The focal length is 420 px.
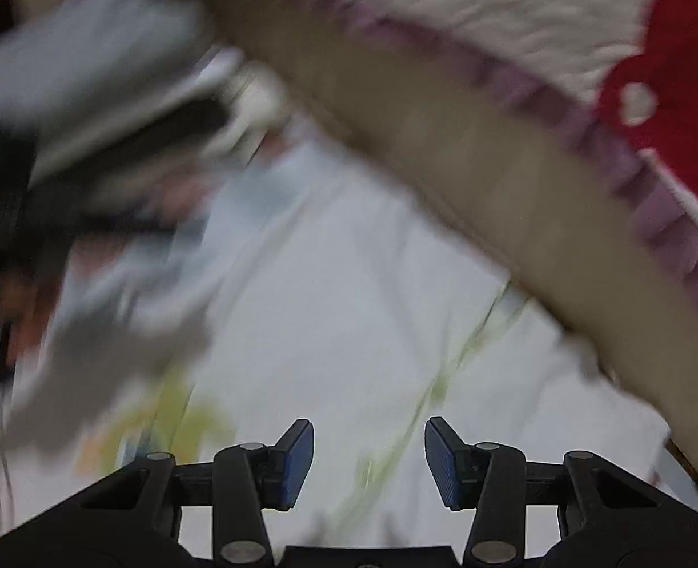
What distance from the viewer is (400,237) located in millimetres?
476

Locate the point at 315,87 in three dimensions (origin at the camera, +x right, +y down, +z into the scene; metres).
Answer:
(-0.053, -0.297, 0.590)

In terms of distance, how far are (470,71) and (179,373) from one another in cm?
41.2

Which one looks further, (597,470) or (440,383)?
(440,383)

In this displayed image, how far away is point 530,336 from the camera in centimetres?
42.2

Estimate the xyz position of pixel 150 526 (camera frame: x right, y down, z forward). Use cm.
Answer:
(-3.5, 4.0, 5.8)

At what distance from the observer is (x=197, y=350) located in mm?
378

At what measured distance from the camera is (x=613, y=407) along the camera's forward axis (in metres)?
0.386

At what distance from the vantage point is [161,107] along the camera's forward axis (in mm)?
424

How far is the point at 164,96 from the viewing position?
16.35 inches

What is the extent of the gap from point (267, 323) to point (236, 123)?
269 millimetres

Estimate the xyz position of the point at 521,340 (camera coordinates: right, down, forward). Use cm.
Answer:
(18.2, 5.6, 41.8)

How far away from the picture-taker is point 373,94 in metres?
0.514

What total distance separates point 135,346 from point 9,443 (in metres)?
0.173

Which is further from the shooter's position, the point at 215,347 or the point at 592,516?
the point at 215,347

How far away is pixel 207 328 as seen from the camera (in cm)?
39.2

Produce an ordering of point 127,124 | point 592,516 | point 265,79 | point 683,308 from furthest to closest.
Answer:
point 265,79 > point 127,124 > point 683,308 > point 592,516

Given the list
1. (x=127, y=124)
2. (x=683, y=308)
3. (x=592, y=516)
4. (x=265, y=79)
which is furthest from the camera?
(x=265, y=79)

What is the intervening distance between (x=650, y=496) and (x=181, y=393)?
0.366 meters

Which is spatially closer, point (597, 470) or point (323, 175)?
point (597, 470)

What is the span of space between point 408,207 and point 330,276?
0.460ft

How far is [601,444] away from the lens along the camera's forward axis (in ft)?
1.197

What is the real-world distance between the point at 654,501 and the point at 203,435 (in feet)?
1.137
